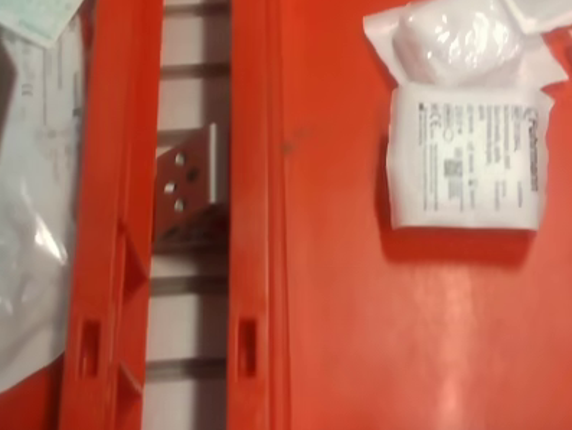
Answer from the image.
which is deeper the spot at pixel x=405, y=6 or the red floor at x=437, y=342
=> It would be the spot at pixel x=405, y=6.
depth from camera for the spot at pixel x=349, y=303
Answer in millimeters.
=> That's 403 mm.
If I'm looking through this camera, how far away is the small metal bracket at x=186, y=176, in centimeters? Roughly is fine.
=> The small metal bracket at x=186, y=176 sits about 40 cm away.
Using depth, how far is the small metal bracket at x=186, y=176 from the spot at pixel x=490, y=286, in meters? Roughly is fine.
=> Best guess: 0.15 m.
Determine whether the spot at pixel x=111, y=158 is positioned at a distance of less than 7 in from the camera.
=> no
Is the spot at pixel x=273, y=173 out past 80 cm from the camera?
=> no
